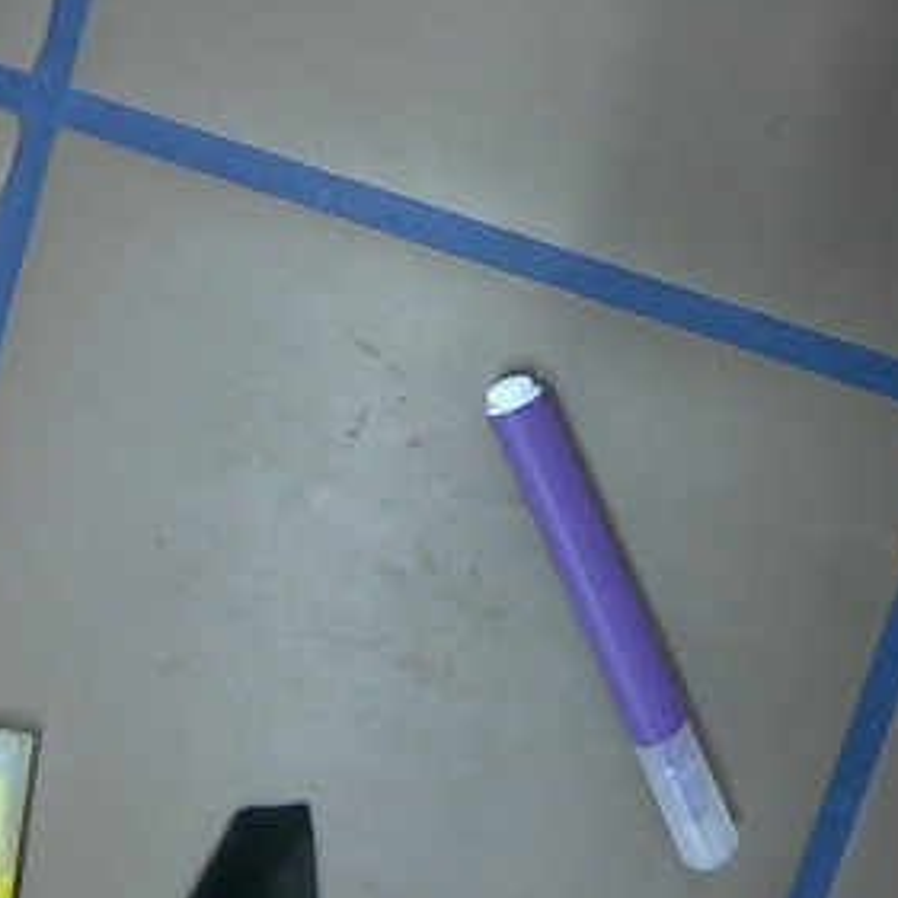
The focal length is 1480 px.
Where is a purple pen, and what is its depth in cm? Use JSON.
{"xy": [525, 420], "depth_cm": 36.0}
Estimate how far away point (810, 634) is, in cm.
37.9
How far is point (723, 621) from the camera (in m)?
0.379
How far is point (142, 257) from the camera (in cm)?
36.5
